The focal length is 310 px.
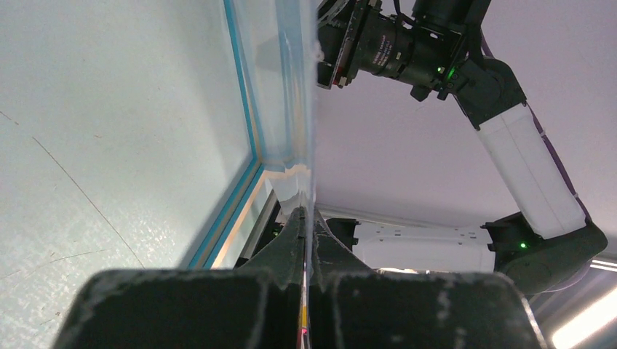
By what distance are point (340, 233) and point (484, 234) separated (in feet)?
0.681

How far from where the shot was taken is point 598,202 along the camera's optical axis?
27.61 inches

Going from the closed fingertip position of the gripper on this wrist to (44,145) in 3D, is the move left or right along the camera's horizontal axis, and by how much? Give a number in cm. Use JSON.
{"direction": "left", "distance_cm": 13.2}

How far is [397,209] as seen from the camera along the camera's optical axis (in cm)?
86.4

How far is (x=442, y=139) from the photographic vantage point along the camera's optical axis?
2.266 feet

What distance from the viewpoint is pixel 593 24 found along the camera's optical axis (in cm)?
49.1

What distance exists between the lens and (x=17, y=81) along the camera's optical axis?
141mm

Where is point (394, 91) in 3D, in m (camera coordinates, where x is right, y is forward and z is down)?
(0.172, 0.641, -0.172)

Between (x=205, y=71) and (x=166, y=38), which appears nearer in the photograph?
(x=166, y=38)

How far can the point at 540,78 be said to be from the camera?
559mm

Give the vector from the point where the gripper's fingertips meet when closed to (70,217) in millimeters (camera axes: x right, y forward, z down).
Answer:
(-134, 26, 5)

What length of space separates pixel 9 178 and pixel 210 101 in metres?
0.180

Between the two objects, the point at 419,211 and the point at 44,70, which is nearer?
the point at 44,70

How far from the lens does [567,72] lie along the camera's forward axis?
1.782 ft

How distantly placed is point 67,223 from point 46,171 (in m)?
0.033

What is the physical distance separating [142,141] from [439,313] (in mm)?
235

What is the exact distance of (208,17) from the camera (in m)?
0.277

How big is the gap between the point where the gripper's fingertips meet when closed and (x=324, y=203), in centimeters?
76.6

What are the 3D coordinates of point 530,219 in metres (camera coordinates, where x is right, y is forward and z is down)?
(0.277, 0.391, 0.057)

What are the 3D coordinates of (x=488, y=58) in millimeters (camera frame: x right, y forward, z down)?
(186, 324, -122)

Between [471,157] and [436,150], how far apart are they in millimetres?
78

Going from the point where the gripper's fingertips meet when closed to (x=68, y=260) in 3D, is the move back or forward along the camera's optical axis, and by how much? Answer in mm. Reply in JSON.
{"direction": "forward", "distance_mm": 28}

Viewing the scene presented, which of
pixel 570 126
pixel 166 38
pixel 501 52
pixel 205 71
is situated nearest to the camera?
pixel 166 38

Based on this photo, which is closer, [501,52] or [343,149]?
[501,52]

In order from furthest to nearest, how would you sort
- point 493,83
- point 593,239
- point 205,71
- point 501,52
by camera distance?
point 501,52, point 593,239, point 493,83, point 205,71

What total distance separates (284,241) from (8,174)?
0.456 feet

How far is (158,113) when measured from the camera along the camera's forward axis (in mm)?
234
